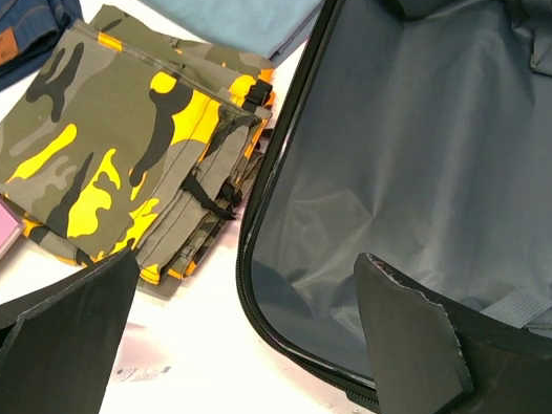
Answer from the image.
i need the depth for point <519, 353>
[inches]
2.5 inches.

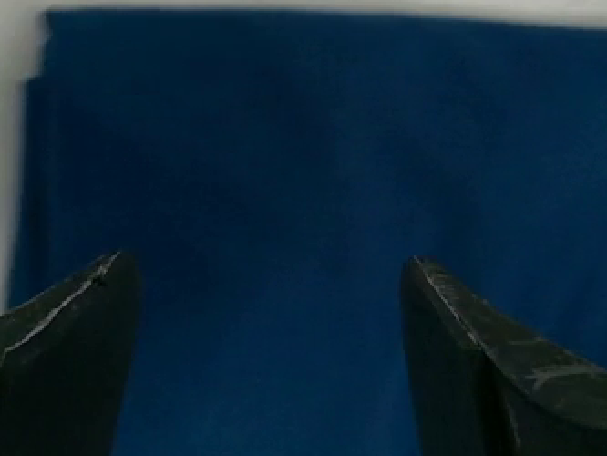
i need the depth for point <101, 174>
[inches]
7.4 inches.

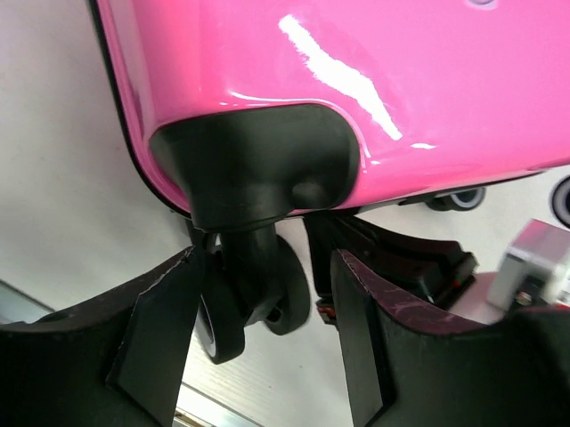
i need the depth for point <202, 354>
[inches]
13.0 inches.

